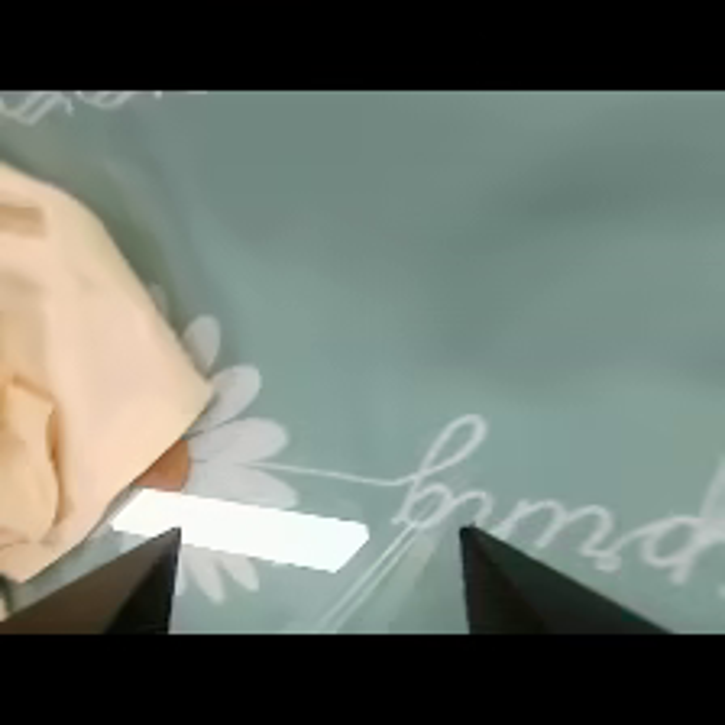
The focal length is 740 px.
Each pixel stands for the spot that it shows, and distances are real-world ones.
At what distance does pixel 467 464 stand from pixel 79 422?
13.6 centimetres

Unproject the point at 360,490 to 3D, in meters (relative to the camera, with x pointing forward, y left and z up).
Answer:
(0.228, -0.014, -0.027)

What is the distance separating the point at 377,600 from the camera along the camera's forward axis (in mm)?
243

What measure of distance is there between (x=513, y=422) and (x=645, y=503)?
3.7 centimetres

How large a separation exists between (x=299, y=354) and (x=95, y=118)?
0.317 feet

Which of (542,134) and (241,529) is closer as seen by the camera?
(542,134)

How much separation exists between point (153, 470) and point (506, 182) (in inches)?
6.54

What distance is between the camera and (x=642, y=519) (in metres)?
0.184

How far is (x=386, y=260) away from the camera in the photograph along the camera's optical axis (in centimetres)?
19.5

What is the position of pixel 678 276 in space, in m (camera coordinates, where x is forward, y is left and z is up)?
(0.162, -0.079, 0.027)

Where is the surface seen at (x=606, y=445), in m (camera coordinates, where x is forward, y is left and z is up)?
(0.182, -0.071, -0.010)

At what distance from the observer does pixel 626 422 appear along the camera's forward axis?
0.177 m

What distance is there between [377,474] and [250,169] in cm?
9.5

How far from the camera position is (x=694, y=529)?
0.587ft

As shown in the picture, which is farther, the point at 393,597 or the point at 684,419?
the point at 393,597

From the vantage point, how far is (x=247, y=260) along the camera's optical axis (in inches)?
8.60

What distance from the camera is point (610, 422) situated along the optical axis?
0.589ft

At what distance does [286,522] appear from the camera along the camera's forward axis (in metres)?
0.251

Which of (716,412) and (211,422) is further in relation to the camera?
(211,422)

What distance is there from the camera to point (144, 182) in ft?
0.746
